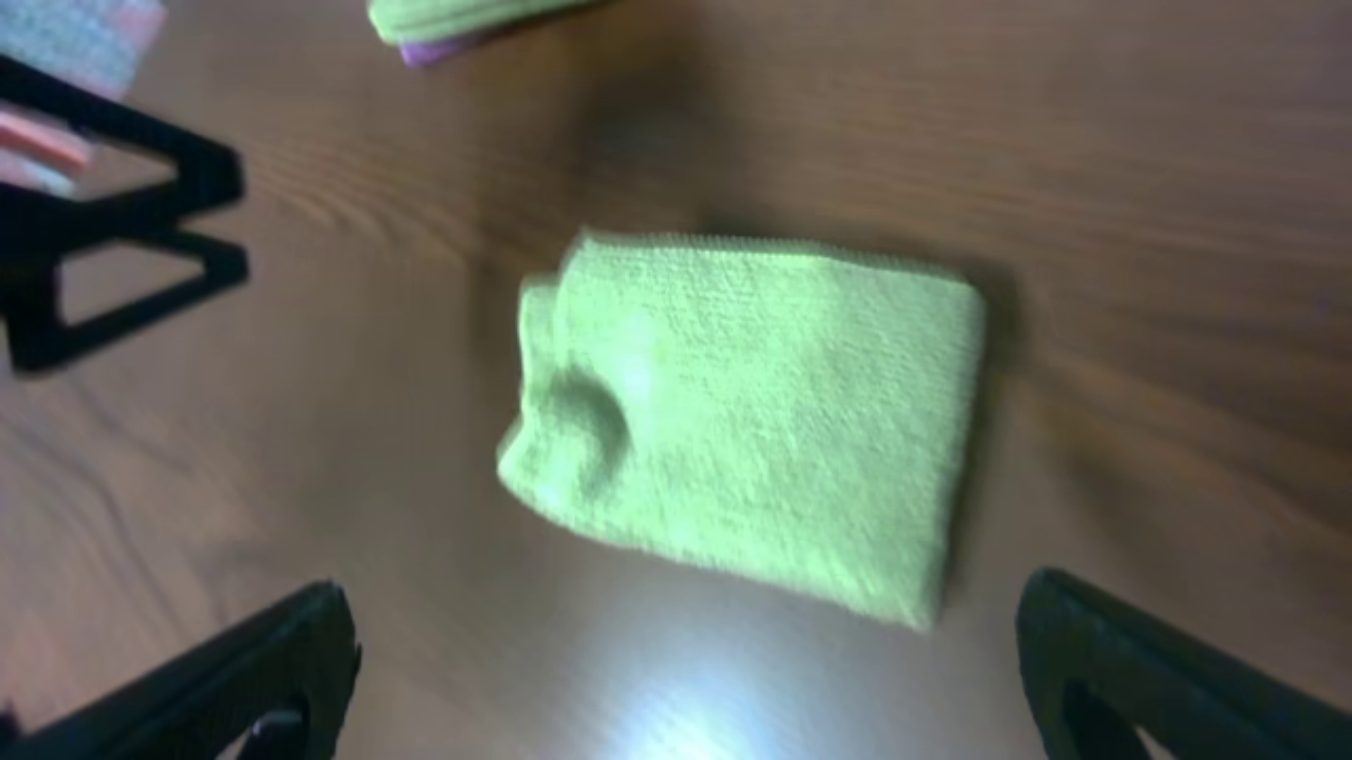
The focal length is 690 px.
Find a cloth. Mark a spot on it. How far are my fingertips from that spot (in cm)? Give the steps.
Where the fingertips would meet: at (668, 628), depth ~ 9.5 cm
Cloth: at (740, 433), depth ~ 21.9 cm
Ahead = object depth - fingertip depth = 21.9 - 9.5 = 12.4 cm
Right of the fingertips ~ 2.3 cm
Down from the fingertips ~ -1.7 cm
Total distance = sqrt(ahead**2 + right**2 + down**2) = sqrt(12.4**2 + 2.3**2 + (-1.7)**2) = 12.7 cm
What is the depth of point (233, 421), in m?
0.427
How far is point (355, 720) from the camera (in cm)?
31.4
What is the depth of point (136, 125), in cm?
16.5
